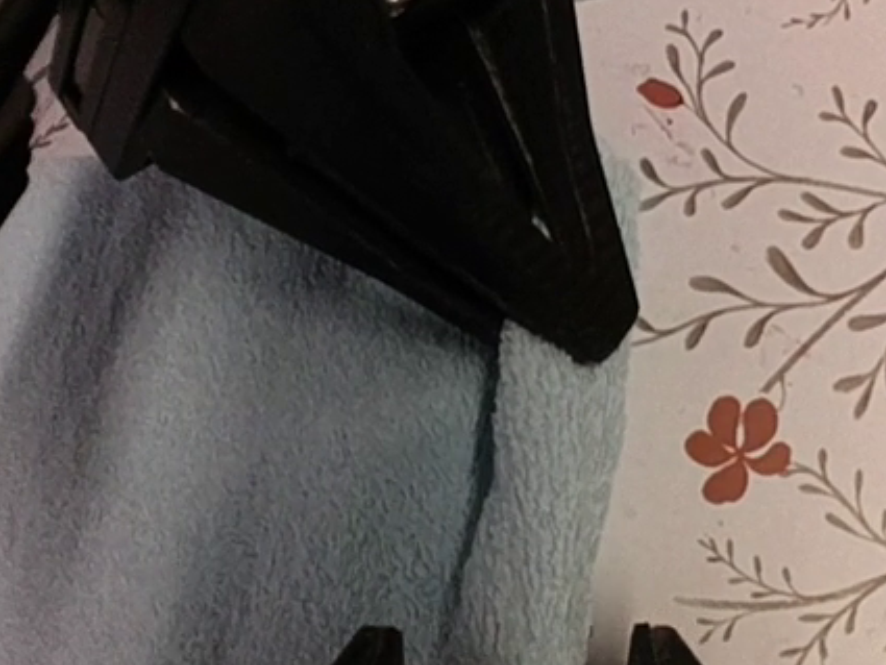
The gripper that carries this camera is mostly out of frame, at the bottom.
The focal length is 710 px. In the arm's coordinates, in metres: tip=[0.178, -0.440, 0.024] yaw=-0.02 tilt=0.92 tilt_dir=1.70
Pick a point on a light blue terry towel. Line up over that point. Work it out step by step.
Light blue terry towel: pixel (171, 453)
Spot straight below the gripper: (523, 657)
Gap right in the picture ≈ -0.074 m
Gap up in the picture ≈ 0.035 m
Picture right, in the arm's axes = (cos(yaw), sin(yaw)) = (cos(-0.02), sin(-0.02)) = (1.000, -0.020)
Picture up, in the arm's axes = (-sin(yaw), cos(yaw)) = (0.020, 1.000)
Move = gap right · picture right + gap up · picture up = -0.074 · (1.000, -0.020) + 0.035 · (0.020, 1.000) = (-0.073, 0.036) m
New position = tip + move = (0.178, -0.440) + (-0.073, 0.036) = (0.105, -0.404) m
Length of the move = √((-0.073)² + 0.036²) = 0.081 m
Lined up to begin with (within 0.02 m)? 0.081 ≥ 0.02, so no
